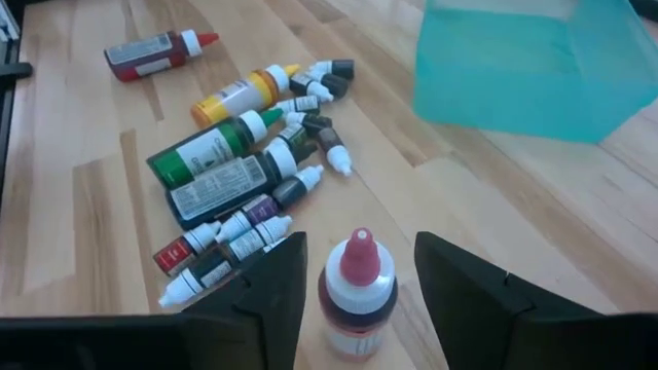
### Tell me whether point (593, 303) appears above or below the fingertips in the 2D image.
Below

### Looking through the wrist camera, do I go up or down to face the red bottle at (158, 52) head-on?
up

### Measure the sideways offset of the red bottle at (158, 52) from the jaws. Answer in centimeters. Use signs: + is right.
-20

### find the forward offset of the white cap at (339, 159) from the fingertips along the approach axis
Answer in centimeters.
16

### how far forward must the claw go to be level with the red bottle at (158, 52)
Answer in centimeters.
30

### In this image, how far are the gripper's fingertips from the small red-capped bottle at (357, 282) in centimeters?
3

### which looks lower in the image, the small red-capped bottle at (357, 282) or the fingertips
The small red-capped bottle at (357, 282)

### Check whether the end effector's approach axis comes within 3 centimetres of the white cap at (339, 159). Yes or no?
Yes

